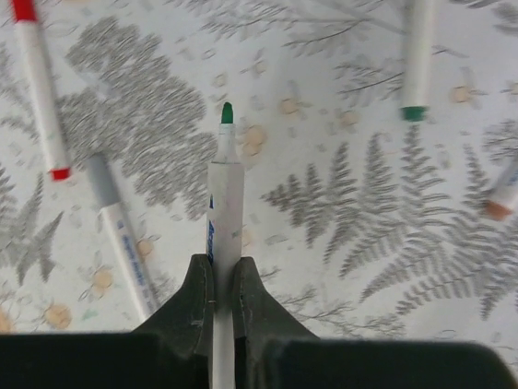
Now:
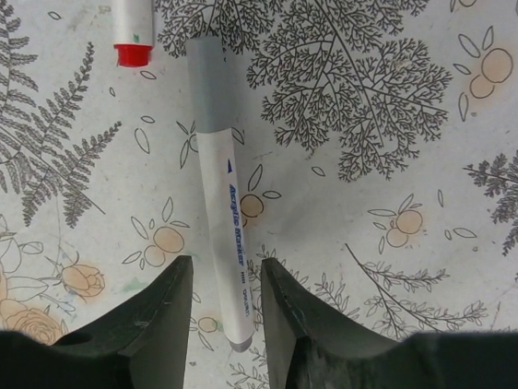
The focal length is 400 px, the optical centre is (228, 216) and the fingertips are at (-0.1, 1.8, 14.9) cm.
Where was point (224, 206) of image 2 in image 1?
[122, 249]
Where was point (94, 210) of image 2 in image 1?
[56, 269]
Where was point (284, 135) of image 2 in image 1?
[150, 201]
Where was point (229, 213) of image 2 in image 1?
[125, 253]
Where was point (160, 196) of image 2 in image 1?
[92, 252]
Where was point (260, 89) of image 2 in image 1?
[130, 178]
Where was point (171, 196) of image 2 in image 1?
[98, 251]
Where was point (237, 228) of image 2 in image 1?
[134, 262]
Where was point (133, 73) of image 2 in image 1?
[63, 184]
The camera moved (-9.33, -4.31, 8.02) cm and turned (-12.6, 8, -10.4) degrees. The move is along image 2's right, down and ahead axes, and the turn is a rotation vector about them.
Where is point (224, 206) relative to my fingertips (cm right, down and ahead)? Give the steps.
In image 1: (122, 249)
Lens distortion: small
Without the rotation = (122, 249) rotated by (12.6, -8, 10.4) degrees = (62, 134)
Shift in x = 62 − 224 = -162 px
Pixels from centre = 62 − 228 = -166 px
Depth = (focal length × move right − pixels from centre × move ahead) / shift = (400 × (-9.33) − (-166) × 8.02) / (-162) = (-3732 − (-1331.32)) / (-162) = -2400.68 / (-162) = 14.8 cm
Right of the camera = (x − centre x) × depth / focal length = (224 − 228) × 14.8 / 400 = -0.1 cm
Down from the camera = (y − centre y) × depth / focal length = (206 − 216) × 14.8 / 400 = -0.4 cm
Offset = (right, down, depth) − fingertips = (-0.1, -0.4, 14.8) − (-0.1, 1.8, 14.9) = (0.0, -2.2, -0.1) cm
Would closing now pinch that exact spot? no
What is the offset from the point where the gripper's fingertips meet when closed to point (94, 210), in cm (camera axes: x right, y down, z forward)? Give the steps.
In image 1: (56, 269)
Lens distortion: small
Without the rotation = (56, 269) rotated by (12.6, -8, 10.4) degrees = (-15, 142)
Shift in x = -15 − 94 = -109 px
Pixels from centre = -15 − 228 = -243 px
Depth = (focal length × move right − pixels from centre × move ahead) / shift = (400 × (-9.33) − (-243) × 8.02) / (-109) = (-3732 − (-1948.86)) / (-109) = -1783.14 / (-109) = 16.4 cm
Right of the camera = (x − centre x) × depth / focal length = (94 − 228) × 16.4 / 400 = -5.5 cm
Down from the camera = (y − centre y) × depth / focal length = (210 − 216) × 16.4 / 400 = -0.2 cm
Offset = (right, down, depth) − fingertips = (-5.5, -0.2, 16.4) − (-0.1, 1.8, 14.9) = (-5.4, -2.0, 1.5) cm
Would closing now pinch that exact spot? no
